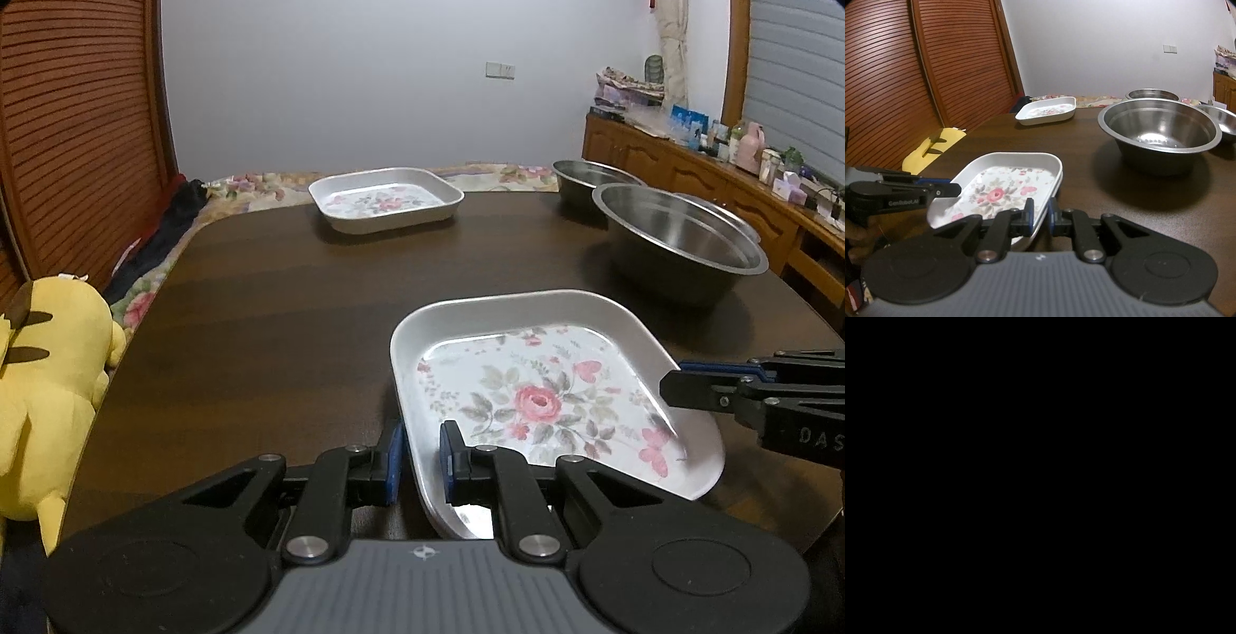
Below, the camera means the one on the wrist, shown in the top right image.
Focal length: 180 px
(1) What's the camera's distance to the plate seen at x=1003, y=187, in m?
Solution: approximately 0.184m
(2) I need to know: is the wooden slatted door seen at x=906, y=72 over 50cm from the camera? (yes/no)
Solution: yes
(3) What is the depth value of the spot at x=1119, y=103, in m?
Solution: approximately 0.239m
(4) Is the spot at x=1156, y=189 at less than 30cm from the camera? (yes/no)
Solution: yes
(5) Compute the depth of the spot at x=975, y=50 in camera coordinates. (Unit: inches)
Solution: approximately 37.2in
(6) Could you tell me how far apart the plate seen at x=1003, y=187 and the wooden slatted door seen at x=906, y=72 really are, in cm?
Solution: approximately 86.4cm
